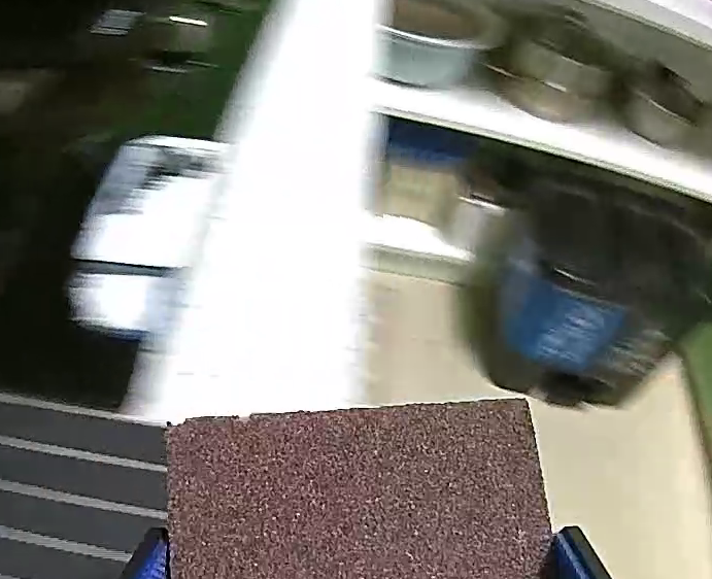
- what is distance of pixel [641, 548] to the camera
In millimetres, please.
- 1073 mm
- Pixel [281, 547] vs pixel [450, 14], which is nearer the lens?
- pixel [281, 547]
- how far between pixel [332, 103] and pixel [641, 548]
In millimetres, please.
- 1059 mm
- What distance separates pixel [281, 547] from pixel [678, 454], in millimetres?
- 1379 mm
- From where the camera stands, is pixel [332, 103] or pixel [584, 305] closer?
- pixel [332, 103]
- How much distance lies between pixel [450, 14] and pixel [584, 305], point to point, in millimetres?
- 646 mm
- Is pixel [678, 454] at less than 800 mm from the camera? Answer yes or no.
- no
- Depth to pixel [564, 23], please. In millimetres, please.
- 1134 mm
